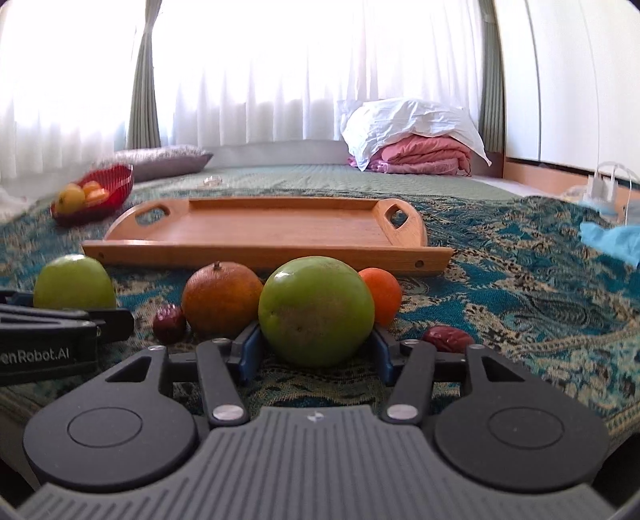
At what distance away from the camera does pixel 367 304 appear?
121mm

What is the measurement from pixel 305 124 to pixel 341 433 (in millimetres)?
1808

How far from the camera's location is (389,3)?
1346 millimetres

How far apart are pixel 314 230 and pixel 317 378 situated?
0.823ft

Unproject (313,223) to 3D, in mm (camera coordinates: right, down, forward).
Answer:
(-4, -43, 400)

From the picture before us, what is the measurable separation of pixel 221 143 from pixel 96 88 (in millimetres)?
904

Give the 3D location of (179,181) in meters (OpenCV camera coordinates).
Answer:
(-0.565, -0.307, 1.125)

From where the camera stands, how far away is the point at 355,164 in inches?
66.04

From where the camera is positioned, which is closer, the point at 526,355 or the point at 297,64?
the point at 526,355

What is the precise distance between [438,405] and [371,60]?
74.39 inches

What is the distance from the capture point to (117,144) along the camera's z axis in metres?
1.469

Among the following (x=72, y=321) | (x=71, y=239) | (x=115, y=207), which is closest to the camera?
(x=72, y=321)

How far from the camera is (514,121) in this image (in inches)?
50.96

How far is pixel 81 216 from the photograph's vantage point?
447mm

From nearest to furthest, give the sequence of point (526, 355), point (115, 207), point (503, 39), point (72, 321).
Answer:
1. point (72, 321)
2. point (526, 355)
3. point (115, 207)
4. point (503, 39)

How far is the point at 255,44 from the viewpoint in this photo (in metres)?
1.480

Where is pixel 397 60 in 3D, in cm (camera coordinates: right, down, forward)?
(49.8, -119.3, 150.2)

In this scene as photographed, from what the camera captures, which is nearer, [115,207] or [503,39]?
[115,207]

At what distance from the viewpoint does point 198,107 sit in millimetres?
1632

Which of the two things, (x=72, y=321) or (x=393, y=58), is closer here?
(x=72, y=321)

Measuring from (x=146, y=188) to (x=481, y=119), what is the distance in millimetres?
1856

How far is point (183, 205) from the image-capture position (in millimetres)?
465

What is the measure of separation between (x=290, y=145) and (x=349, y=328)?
177.1 centimetres
